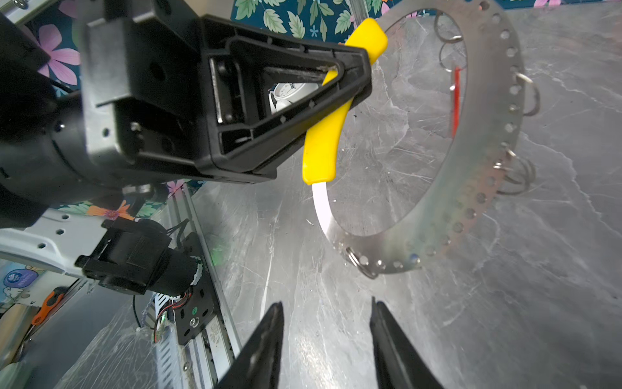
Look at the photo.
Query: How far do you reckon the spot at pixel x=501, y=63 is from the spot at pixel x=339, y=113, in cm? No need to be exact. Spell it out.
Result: Seven centimetres.
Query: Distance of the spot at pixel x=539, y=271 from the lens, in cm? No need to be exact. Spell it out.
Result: Twenty centimetres.
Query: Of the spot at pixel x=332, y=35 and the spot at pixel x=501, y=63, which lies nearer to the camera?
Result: The spot at pixel x=501, y=63.
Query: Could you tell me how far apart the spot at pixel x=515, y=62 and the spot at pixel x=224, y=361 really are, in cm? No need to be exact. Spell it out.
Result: Sixteen centimetres.
